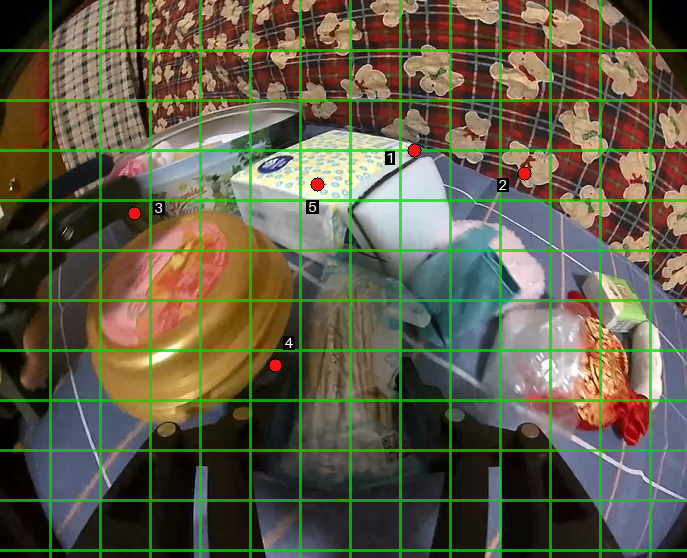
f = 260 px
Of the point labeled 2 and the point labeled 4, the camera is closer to the point labeled 4.
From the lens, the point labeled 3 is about 183mm away.
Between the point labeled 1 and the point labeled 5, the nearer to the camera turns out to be the point labeled 5.
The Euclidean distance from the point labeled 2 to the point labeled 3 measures 454mm.
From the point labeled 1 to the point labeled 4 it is 196mm.
